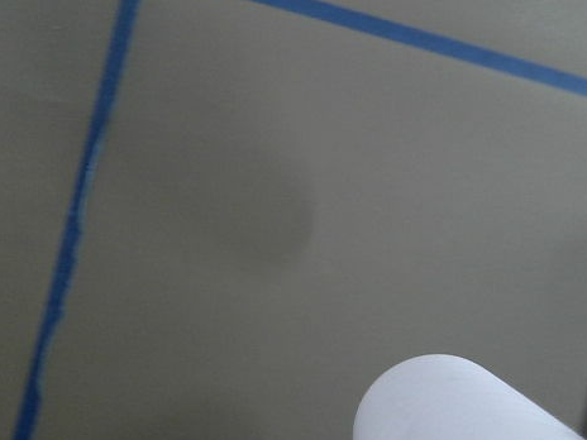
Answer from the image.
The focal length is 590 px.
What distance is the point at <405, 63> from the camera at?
That's 0.330 metres.
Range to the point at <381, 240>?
The camera is 0.334 metres from the point at <381, 240>.
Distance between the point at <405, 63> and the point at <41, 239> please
I get 0.220 metres.
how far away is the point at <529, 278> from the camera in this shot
About 0.342 metres.
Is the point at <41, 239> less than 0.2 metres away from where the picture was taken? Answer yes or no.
No
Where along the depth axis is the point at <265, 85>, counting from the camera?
I'd estimate 0.325 metres.
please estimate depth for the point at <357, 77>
Somewhere near 0.328 metres.
